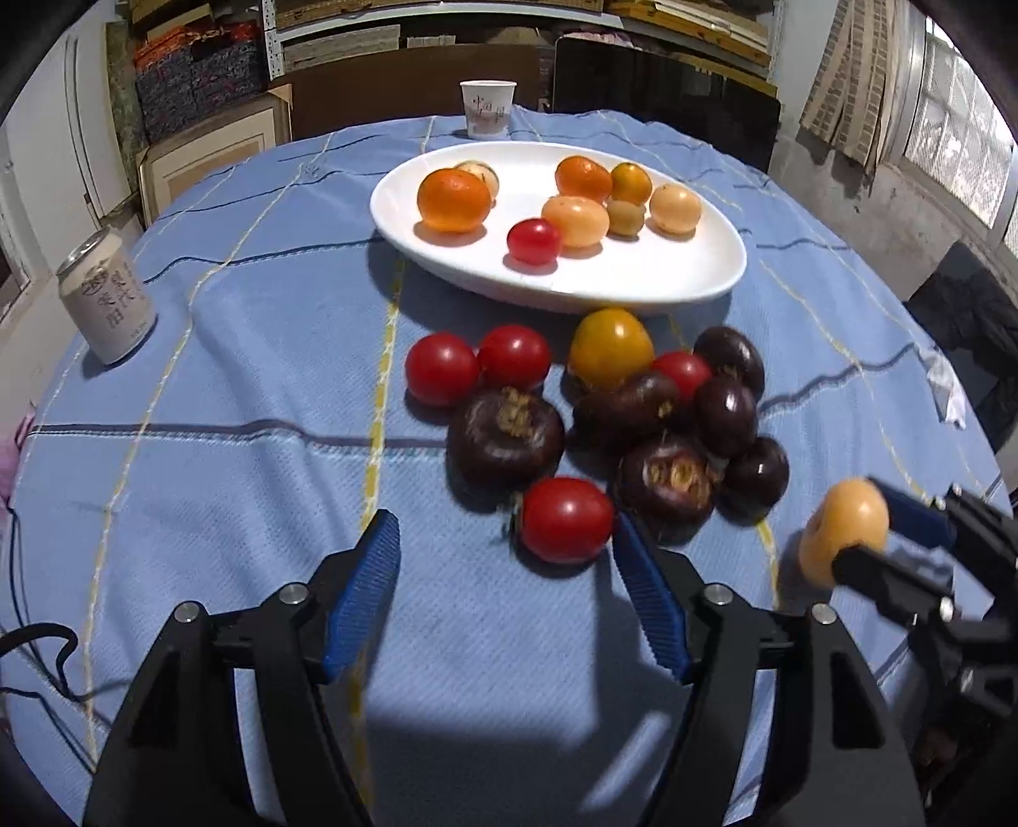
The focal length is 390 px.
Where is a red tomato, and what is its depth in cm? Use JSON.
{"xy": [443, 371], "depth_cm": 14.8}
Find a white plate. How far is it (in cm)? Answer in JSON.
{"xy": [655, 274], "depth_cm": 22.5}
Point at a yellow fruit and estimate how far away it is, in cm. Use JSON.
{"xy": [609, 348], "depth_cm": 15.2}
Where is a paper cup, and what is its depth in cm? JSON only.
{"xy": [485, 98], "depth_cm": 37.0}
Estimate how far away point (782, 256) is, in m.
0.281
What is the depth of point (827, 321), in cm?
22.3
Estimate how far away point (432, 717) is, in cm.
9.5
